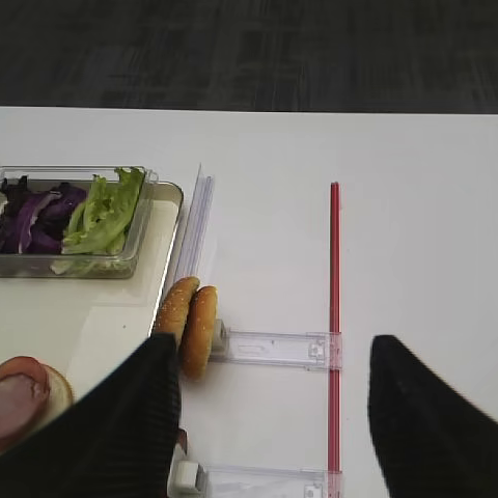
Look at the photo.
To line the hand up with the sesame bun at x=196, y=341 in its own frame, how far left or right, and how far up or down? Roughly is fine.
left 7 cm and down 18 cm
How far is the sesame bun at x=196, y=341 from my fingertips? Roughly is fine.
roughly 34 cm
